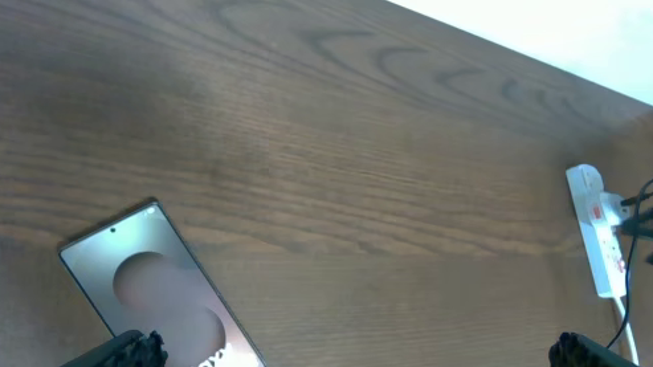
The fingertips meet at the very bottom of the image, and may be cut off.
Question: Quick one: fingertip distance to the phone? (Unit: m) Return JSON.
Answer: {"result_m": 0.275}

